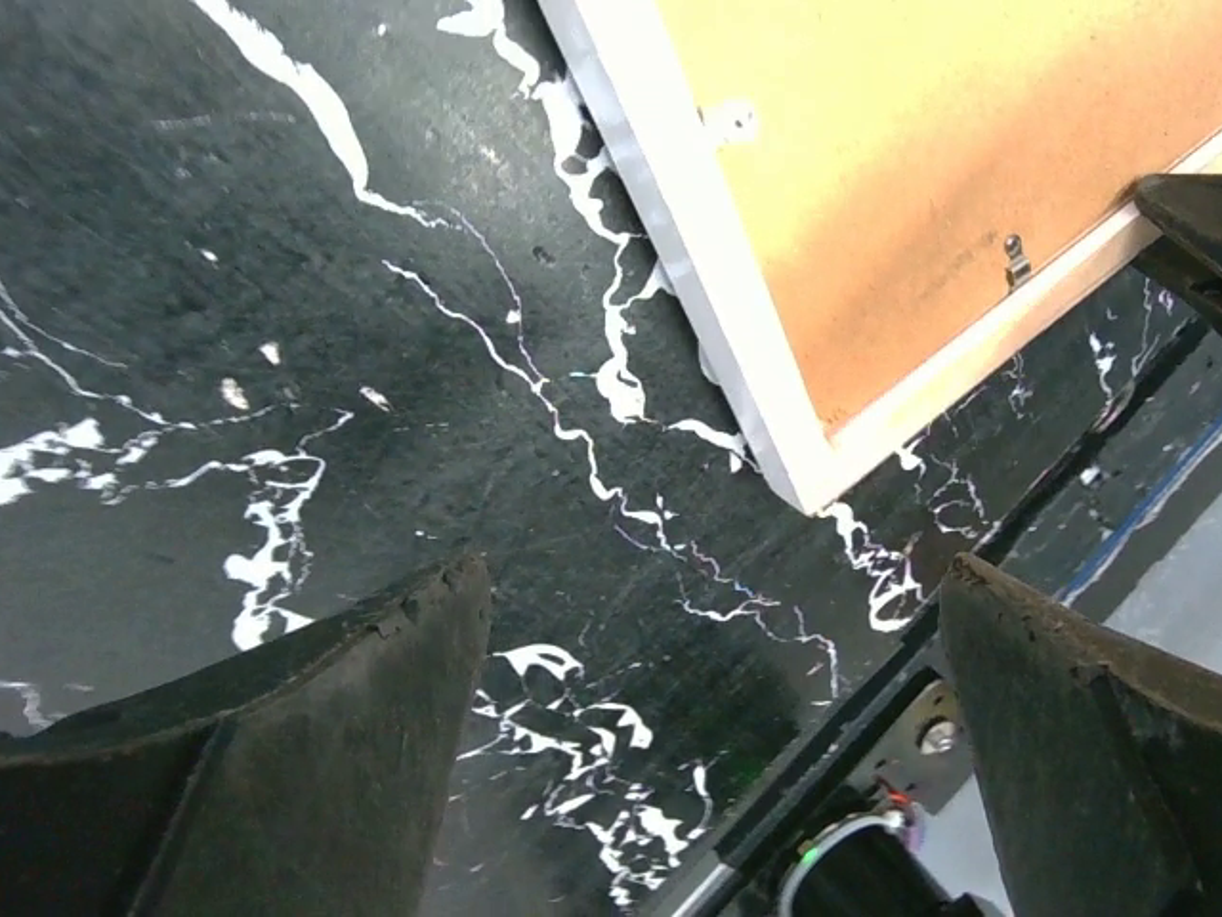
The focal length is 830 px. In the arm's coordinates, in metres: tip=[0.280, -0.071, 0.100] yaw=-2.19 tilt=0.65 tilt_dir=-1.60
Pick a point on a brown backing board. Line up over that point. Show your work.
Brown backing board: pixel (967, 119)
Going straight down, the gripper lands at: (534, 391)
Gap right in the picture ~ 0.131 m
Gap up in the picture ~ 0.058 m
Picture right, in the arm's axes = (cos(yaw), sin(yaw)) = (cos(-2.19), sin(-2.19)) = (-0.580, -0.814)
Picture up, in the arm's axes = (-sin(yaw), cos(yaw)) = (0.814, -0.580)
Move = gap right * picture right + gap up * picture up = 0.131 * (-0.580, -0.814) + 0.058 * (0.814, -0.580) = (-0.029, -0.140) m
New position = tip + move = (0.280, -0.071) + (-0.029, -0.140) = (0.251, -0.211) m
Length of the move = sqrt((-0.029)**2 + (-0.140)**2) = 0.143 m
Lined up before moving (within 0.02 m)? 0.143 >= 0.02, so no
